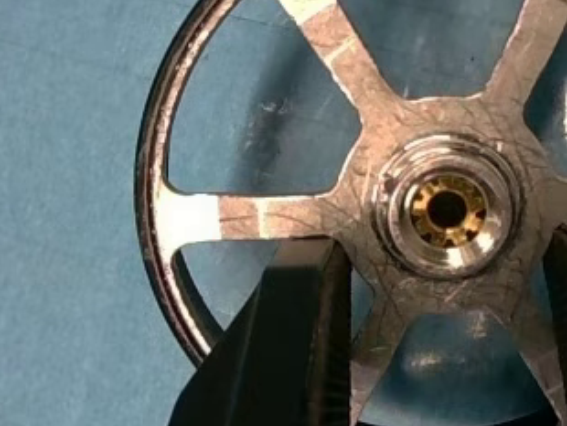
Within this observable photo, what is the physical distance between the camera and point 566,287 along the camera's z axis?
8.4cm

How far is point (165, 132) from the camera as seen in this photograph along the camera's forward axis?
101 mm

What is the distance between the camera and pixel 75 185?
153 mm

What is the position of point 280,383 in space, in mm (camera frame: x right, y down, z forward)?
(0, 15, 67)

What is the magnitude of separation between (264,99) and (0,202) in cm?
6.4

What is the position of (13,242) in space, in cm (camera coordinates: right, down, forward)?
(-5.5, 0.6, 15.8)

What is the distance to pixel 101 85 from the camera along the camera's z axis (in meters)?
0.151

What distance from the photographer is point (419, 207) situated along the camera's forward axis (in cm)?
9.0

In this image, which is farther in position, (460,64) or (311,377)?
(460,64)

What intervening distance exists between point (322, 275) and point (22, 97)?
0.102 meters

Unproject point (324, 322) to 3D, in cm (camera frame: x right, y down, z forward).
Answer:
(0.5, 1.1, 7.4)

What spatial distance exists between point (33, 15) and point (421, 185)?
0.107 m

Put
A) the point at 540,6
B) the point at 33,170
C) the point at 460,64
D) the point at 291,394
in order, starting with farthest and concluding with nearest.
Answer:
the point at 33,170 > the point at 460,64 > the point at 540,6 > the point at 291,394

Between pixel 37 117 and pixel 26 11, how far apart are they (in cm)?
2.4

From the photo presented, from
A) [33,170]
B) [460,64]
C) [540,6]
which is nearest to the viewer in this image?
[540,6]

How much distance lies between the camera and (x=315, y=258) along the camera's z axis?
86 mm

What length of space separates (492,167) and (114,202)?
85 millimetres

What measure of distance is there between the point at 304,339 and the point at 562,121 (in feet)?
0.221

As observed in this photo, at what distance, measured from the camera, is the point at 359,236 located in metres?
0.093

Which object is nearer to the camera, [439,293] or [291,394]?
[291,394]

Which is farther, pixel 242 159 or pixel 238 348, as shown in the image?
pixel 242 159

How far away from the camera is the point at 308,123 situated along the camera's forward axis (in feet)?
0.431

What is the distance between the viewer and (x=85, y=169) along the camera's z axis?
5.98 inches
